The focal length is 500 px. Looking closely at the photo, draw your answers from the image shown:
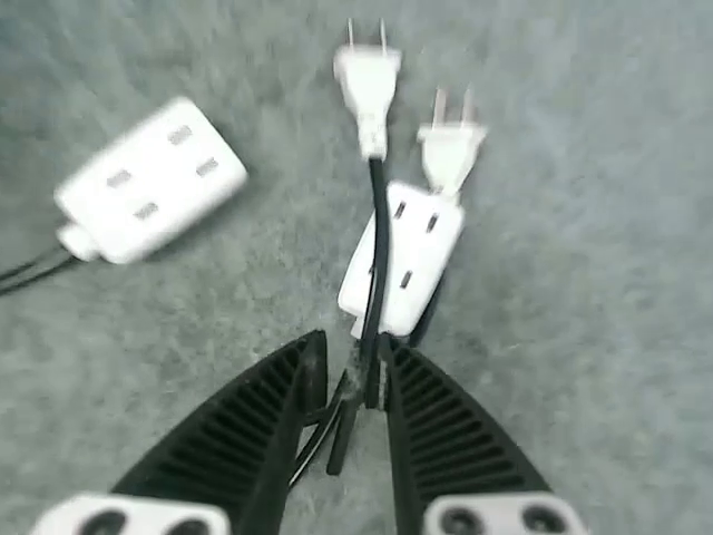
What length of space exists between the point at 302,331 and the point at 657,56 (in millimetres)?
218

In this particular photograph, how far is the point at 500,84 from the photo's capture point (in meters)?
0.22

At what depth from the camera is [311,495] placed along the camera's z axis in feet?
0.63

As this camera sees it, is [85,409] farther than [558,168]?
No

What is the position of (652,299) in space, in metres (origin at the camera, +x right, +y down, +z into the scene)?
(0.148, 0.018, 0.250)

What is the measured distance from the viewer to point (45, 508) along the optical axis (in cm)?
16.2

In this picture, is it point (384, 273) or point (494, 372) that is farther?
point (494, 372)

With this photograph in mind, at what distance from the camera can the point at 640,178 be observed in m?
0.24

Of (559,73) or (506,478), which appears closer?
(506,478)

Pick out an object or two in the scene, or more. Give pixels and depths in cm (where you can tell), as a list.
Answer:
- black cord [378, 223]
- white outlet socket [403, 261]: 17.7 cm

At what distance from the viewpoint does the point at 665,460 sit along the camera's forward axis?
10.04 inches

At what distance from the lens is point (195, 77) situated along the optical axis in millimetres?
176

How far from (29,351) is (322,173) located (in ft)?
0.37

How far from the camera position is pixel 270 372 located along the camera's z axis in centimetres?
11.2

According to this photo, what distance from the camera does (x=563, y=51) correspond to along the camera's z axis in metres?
0.23

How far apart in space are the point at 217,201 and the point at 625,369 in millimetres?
205

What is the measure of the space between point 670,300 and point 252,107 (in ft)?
0.72

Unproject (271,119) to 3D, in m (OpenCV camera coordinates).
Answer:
(-0.029, -0.052, 0.185)
